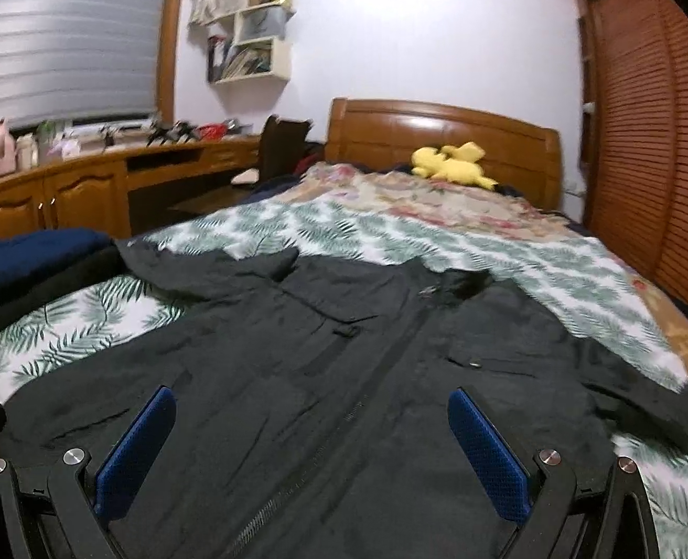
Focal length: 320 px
Question: For the spot at (334, 296) and the spot at (389, 60), which is farther from the camera?
Answer: the spot at (389, 60)

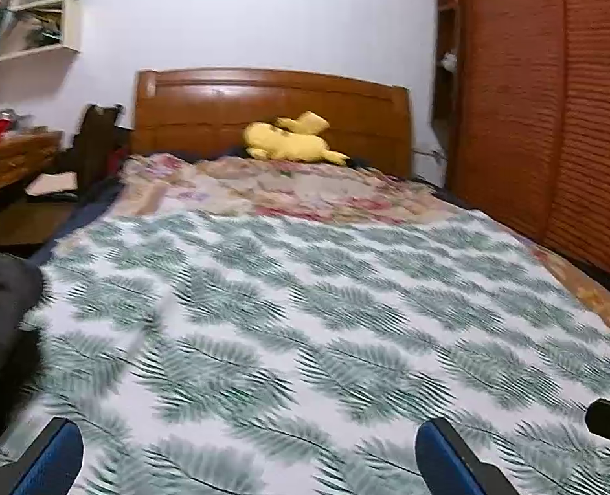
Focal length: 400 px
Question: For the spot at (103, 100) and the spot at (120, 446), which is farther from the camera?
Answer: the spot at (103, 100)

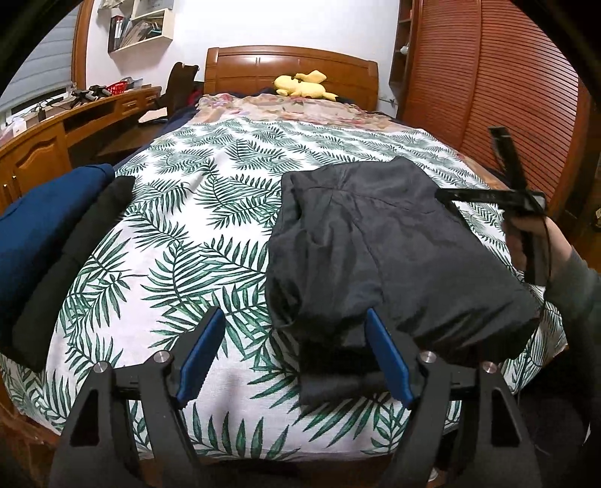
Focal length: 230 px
Question: For the spot at (191, 157) and the spot at (235, 363), which is farther from the camera?
Answer: the spot at (191, 157)

